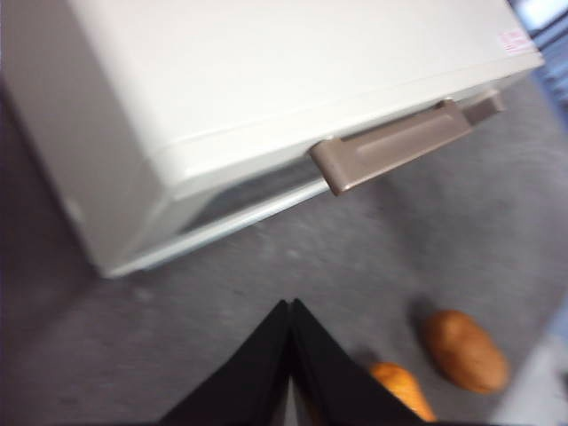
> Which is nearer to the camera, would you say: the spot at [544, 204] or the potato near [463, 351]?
That's the potato near [463, 351].
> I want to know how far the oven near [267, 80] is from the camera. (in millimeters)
Somewhere near 168 millimeters.
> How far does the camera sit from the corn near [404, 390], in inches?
Roughly 14.0 inches from the viewpoint.
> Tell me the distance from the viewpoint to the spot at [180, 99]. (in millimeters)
Its depth is about 146 millimeters.
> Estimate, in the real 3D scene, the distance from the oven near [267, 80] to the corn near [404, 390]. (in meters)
Looks like 0.302 meters.
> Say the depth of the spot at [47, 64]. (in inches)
Close to 7.5 inches.
